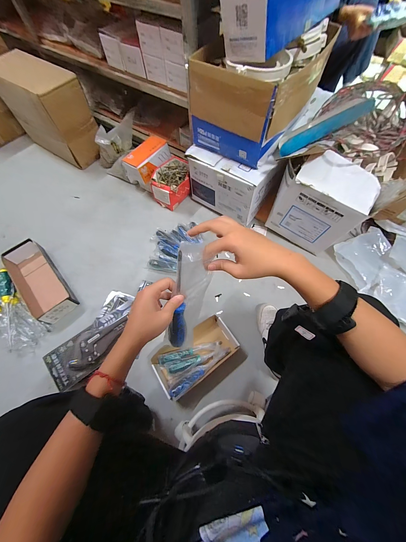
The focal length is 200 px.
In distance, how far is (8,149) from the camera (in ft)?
3.72

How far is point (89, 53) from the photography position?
80.3cm

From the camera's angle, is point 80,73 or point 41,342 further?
point 80,73

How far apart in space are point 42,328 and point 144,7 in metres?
1.04

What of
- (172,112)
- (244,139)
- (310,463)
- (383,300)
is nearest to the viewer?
(310,463)

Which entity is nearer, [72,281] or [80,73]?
[72,281]

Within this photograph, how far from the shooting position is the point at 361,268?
763 millimetres

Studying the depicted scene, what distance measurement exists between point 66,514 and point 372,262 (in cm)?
99.6

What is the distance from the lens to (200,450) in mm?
313

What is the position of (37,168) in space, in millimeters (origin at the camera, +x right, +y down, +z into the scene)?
(-868, -535, 1071)

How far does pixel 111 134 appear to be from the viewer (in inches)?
36.81

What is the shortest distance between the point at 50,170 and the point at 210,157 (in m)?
0.89

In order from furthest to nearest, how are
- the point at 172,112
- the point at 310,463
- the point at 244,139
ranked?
the point at 172,112 → the point at 244,139 → the point at 310,463

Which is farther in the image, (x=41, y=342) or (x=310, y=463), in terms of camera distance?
(x=41, y=342)

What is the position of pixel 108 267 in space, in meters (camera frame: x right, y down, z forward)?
(-0.376, -0.014, 0.814)

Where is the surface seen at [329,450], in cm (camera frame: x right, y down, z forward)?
(16.0, 22.7, 25.9)

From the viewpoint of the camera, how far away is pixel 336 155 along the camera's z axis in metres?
0.61

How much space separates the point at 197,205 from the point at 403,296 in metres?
0.84

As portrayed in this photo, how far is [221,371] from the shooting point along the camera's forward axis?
66.7 cm

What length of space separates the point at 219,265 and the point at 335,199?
53.1cm

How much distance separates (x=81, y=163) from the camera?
103.0 cm

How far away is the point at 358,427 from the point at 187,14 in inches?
35.72

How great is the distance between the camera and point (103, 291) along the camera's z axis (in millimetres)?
778
